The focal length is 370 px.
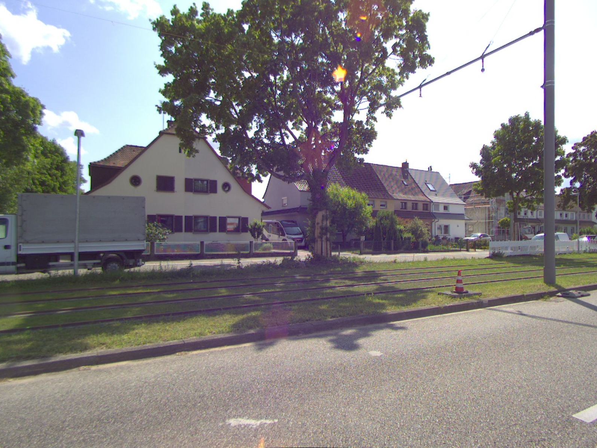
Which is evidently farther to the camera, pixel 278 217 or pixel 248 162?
pixel 278 217

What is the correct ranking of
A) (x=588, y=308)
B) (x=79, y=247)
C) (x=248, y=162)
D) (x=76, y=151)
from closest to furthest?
(x=588, y=308) → (x=76, y=151) → (x=79, y=247) → (x=248, y=162)

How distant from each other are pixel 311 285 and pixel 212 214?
20296mm

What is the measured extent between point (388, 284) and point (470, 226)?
164ft

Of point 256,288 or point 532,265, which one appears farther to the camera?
point 532,265

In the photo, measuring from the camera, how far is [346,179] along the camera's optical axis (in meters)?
42.8

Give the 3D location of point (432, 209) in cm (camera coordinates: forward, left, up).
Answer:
(4713, -1747, 177)

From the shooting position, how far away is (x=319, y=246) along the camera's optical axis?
17800mm

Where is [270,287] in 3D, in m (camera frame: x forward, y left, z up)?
(10.08, 0.75, -1.67)

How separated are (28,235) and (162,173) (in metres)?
15.7

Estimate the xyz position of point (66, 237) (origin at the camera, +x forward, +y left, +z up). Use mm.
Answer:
(12605, 7759, -441)

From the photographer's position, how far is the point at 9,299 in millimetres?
8288

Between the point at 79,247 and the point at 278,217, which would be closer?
the point at 79,247

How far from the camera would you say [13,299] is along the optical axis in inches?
328

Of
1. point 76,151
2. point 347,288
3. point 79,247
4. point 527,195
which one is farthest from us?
point 527,195

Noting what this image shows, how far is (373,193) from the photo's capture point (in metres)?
42.5

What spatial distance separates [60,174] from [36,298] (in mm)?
37229

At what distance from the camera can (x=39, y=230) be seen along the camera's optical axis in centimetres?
1227

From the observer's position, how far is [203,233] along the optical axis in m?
28.8

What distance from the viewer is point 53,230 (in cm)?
1247

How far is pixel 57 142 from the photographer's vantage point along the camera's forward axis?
40.7 m

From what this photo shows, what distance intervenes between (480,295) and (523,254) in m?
18.2

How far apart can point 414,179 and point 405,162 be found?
9.88 ft
